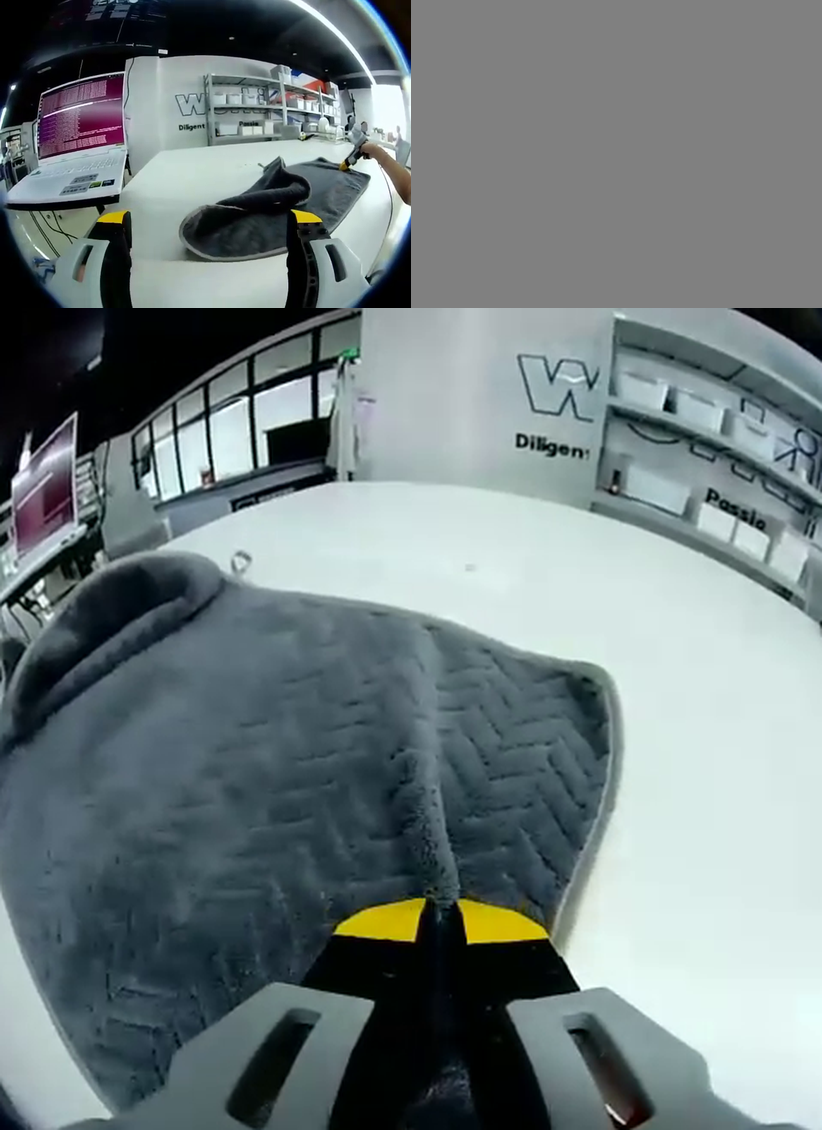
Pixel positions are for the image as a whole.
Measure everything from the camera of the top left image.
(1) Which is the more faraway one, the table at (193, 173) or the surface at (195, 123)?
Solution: The surface at (195, 123).
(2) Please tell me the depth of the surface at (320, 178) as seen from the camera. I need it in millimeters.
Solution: 328 millimeters.
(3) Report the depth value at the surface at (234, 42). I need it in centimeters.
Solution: 203.7 centimeters.
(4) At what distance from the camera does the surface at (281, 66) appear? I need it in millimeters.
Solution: 2251 millimeters.
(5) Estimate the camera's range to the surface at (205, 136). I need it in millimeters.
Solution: 2807 millimeters.
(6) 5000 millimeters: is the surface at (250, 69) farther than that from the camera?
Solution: No.
